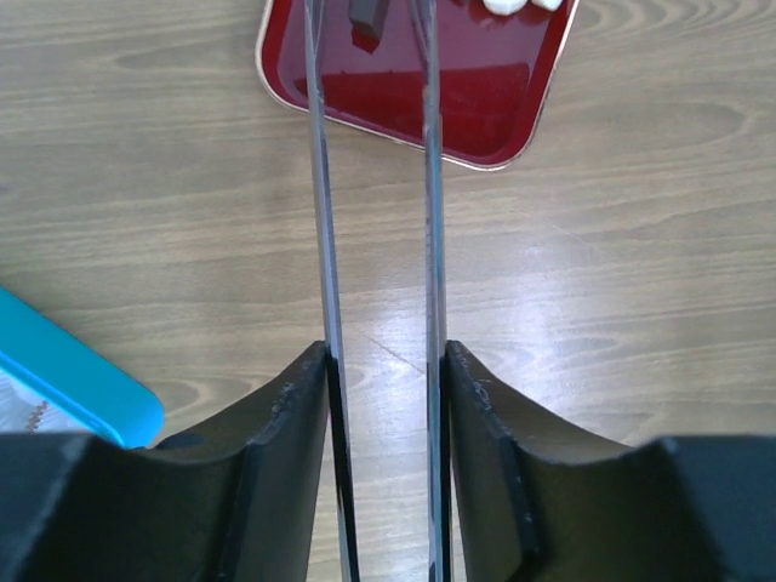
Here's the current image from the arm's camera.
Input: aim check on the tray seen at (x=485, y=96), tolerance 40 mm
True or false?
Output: False.
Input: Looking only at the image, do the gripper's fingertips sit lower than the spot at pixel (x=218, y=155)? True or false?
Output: True.
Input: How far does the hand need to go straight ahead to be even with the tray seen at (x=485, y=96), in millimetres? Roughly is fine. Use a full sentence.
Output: Counting only the direction the gripper points, the tray seen at (x=485, y=96) is ahead of the jaw tips by 194 mm.
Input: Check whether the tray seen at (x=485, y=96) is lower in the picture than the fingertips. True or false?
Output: False.
